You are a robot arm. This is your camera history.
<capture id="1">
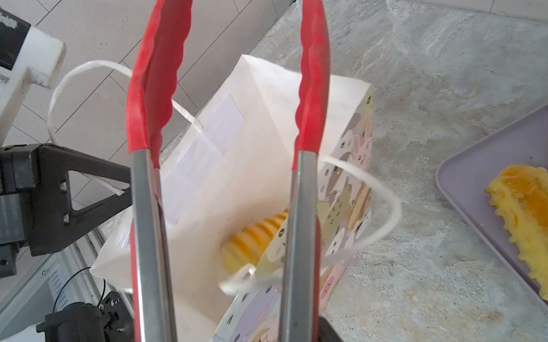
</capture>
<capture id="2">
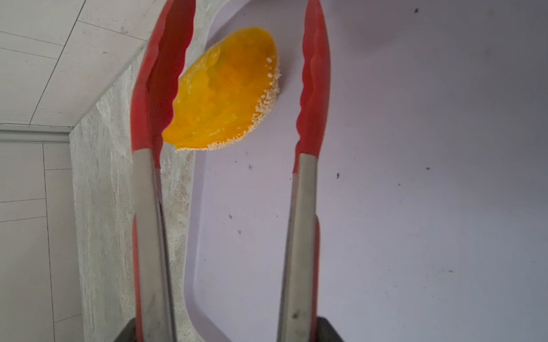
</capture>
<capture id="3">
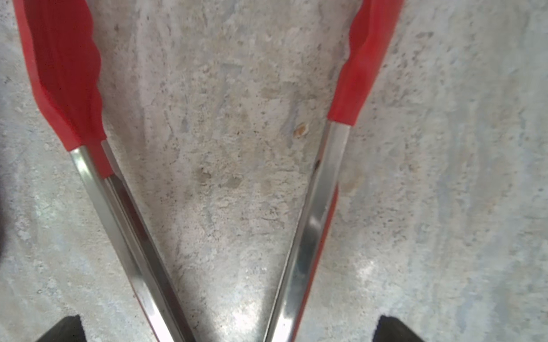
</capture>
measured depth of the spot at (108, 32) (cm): 11.2
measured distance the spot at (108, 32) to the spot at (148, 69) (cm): 2.2
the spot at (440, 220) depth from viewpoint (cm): 12.8
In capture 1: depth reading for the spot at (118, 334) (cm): 42.7
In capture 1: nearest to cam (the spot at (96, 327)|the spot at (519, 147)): spot at (96, 327)
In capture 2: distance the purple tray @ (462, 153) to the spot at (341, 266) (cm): 8.3
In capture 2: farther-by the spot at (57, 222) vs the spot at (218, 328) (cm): 34.1
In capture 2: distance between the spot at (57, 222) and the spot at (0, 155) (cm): 17.3
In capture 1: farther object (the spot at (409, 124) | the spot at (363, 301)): spot at (409, 124)
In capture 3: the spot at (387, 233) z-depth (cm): 12.9
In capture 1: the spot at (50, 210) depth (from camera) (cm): 19.0
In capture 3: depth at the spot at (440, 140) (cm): 12.4
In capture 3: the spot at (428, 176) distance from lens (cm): 12.6
